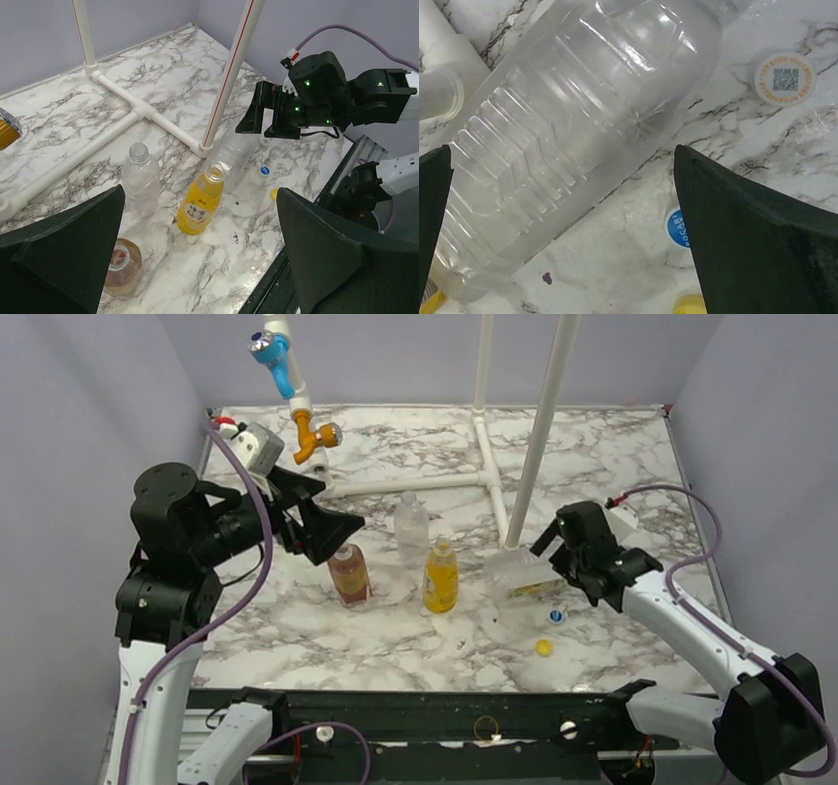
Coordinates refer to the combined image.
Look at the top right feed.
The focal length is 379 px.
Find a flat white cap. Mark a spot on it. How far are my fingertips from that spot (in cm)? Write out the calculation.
Where the fingertips would meet: at (561, 157), depth ≈ 14.9 cm
Flat white cap: at (784, 75), depth ≈ 19.2 cm
Ahead = object depth - fingertip depth = 19.2 - 14.9 = 4.3 cm
Right of the fingertips ≈ 11.3 cm
Down from the fingertips ≈ -3.6 cm
Distance = √(ahead² + right² + down²) = √(4.3² + 11.3² + (-3.6)²) = 12.6 cm
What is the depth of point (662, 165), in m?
0.234
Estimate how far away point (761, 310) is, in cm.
7.8
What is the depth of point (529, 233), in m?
0.185
